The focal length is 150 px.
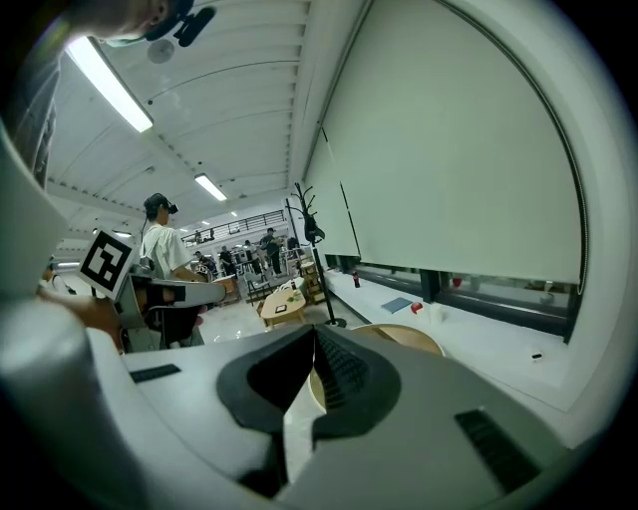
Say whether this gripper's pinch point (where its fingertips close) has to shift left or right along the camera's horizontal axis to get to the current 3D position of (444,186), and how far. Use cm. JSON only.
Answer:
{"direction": "right", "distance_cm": 66.1}

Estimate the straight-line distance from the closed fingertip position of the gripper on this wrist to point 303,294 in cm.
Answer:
270.6

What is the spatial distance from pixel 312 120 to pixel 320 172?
79.2 centimetres

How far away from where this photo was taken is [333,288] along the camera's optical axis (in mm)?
2499

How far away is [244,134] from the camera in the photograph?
72.03 inches

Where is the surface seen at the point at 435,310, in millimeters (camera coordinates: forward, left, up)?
(722, -693, -342)

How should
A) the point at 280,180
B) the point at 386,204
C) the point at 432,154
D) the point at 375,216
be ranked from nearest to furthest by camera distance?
the point at 432,154, the point at 386,204, the point at 375,216, the point at 280,180

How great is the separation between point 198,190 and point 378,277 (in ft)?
12.846

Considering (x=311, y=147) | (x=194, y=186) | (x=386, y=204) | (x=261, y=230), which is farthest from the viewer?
(x=261, y=230)

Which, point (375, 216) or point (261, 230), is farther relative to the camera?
point (261, 230)

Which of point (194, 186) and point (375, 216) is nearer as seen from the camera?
point (375, 216)

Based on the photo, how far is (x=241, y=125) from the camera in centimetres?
161.7

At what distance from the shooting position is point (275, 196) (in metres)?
4.162

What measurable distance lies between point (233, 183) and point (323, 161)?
2.321 metres

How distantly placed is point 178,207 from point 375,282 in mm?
4667

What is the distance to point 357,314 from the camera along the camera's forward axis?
1.807 metres

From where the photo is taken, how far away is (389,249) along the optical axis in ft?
3.930

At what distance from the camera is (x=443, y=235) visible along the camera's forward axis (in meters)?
0.692

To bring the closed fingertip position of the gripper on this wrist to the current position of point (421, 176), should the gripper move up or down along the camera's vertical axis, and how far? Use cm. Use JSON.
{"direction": "up", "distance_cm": 49.0}

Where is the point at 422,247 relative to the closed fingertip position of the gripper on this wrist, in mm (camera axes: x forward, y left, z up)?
(754, -686, 83)

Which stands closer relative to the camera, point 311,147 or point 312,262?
point 311,147

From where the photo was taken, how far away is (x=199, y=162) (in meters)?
1.973

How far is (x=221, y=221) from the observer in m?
4.444

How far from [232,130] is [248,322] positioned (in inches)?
124.44

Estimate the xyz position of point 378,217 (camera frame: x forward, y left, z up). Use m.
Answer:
(1.232, -0.528, 0.298)

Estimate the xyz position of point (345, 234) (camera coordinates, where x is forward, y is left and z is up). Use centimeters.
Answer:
(199.6, -38.1, 23.6)

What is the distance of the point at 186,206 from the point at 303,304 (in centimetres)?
398.3
